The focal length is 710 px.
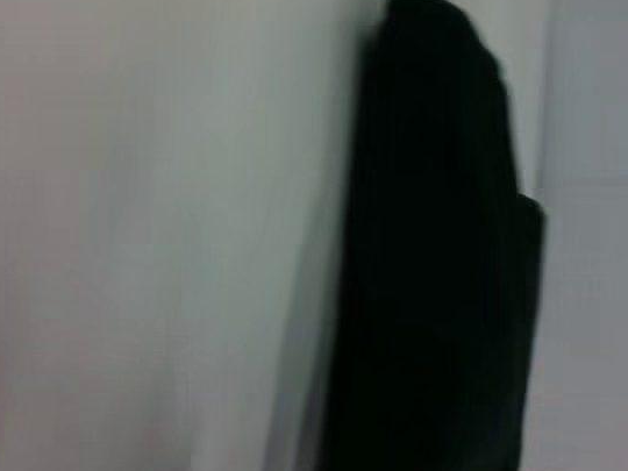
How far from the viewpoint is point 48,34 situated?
0.447 ft

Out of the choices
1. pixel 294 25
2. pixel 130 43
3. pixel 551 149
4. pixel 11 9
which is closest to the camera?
pixel 11 9

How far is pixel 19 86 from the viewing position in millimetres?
130

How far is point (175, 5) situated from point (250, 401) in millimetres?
119

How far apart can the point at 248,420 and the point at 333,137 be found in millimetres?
115

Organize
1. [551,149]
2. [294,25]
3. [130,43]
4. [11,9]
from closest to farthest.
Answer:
[11,9] < [130,43] < [294,25] < [551,149]

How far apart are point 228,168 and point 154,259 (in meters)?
0.04

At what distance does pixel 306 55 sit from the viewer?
250mm

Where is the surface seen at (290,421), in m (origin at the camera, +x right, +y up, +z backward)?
(-0.008, -0.065, -0.248)

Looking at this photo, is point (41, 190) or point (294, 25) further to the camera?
point (294, 25)

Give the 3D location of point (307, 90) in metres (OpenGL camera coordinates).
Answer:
(-0.002, 0.052, -0.252)

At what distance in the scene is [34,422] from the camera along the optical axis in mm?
138

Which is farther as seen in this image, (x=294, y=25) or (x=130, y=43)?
(x=294, y=25)

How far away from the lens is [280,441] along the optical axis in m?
0.24

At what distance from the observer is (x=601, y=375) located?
838 millimetres

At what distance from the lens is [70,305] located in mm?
145

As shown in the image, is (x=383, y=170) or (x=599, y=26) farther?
(x=599, y=26)

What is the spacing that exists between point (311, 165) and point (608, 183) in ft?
2.50

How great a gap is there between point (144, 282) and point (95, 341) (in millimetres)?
20

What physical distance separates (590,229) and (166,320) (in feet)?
2.71

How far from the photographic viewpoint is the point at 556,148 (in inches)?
38.02

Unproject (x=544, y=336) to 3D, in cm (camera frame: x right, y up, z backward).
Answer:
(28.1, -12.4, -87.9)

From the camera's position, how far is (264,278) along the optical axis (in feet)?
0.74
